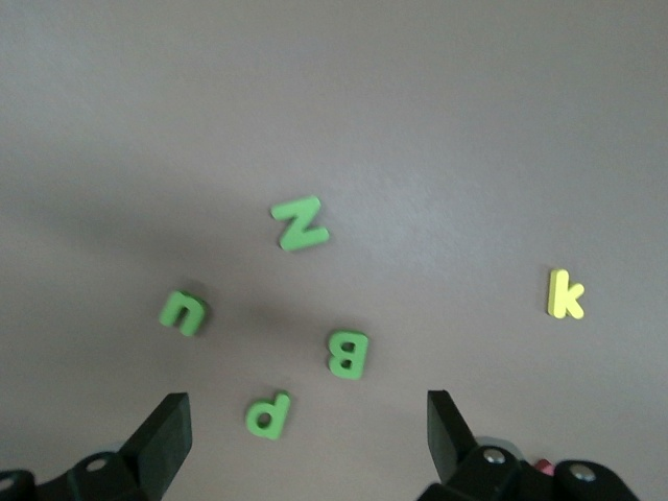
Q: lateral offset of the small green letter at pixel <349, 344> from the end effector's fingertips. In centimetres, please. For the small green letter at pixel <349, 344>: 2.0 cm right.
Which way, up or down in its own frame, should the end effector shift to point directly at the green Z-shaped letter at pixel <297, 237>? For pointing at the green Z-shaped letter at pixel <297, 237>, the required vertical shift in the end effector's frame is up.
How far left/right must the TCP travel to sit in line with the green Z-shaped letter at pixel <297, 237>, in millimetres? About 13 mm left.
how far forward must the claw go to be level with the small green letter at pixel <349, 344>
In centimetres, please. About 10.7 cm along the axis.
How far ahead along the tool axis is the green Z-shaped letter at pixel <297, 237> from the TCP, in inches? Estimated 4.0 in.
